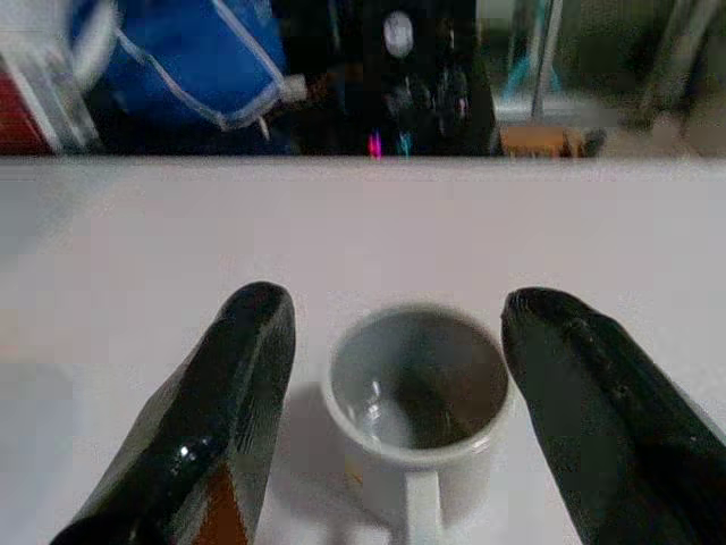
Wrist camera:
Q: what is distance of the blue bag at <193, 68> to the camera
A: Seen from the camera, the blue bag at <193, 68> lies at a depth of 23.0 in.
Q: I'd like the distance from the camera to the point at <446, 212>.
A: The point at <446, 212> lies at roughly 16.8 in from the camera.
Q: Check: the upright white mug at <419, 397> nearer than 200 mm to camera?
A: Nope
